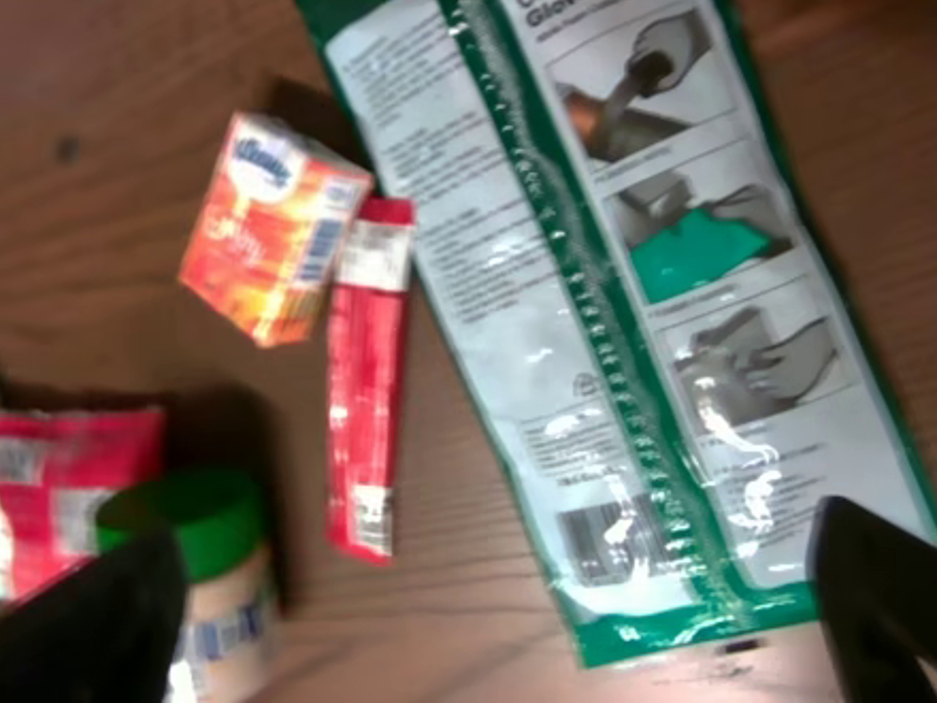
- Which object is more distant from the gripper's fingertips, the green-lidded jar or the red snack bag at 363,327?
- The green-lidded jar.
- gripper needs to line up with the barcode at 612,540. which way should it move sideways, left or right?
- Right.
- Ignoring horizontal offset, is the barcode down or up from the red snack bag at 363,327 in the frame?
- Down.
